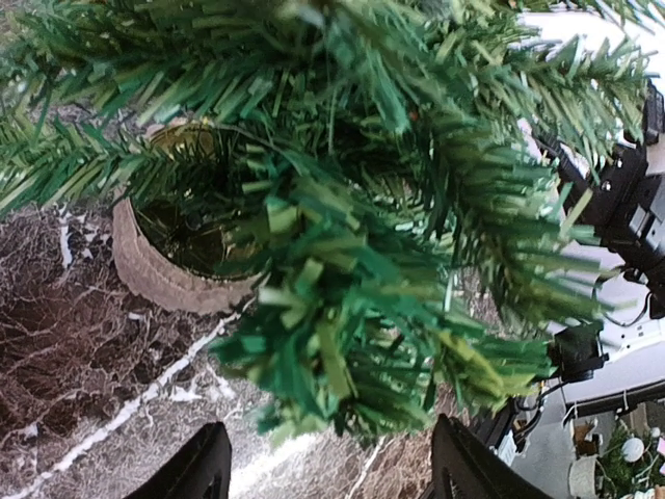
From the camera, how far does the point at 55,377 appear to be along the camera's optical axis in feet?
0.48

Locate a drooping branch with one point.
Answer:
(353, 343)

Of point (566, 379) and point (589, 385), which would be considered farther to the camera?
point (589, 385)

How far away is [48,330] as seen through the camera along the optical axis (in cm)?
15.2

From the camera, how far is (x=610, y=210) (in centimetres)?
18.2

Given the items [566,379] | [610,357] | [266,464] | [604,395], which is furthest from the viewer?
[604,395]

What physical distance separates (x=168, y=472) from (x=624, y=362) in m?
0.88

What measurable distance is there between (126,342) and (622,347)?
601 millimetres

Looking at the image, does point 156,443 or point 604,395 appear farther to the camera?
point 604,395

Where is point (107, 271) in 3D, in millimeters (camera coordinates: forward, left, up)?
(188, 131, -13)

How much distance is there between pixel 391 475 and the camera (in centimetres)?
27.1

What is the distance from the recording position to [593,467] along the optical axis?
0.53 meters

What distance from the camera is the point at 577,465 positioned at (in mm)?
579

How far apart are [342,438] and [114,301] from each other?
0.19 metres

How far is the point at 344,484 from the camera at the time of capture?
238 mm

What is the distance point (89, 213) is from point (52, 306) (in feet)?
0.21

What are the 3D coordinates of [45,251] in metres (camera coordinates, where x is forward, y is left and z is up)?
(0.164, 0.163, 0.000)

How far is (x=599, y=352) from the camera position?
0.41 metres
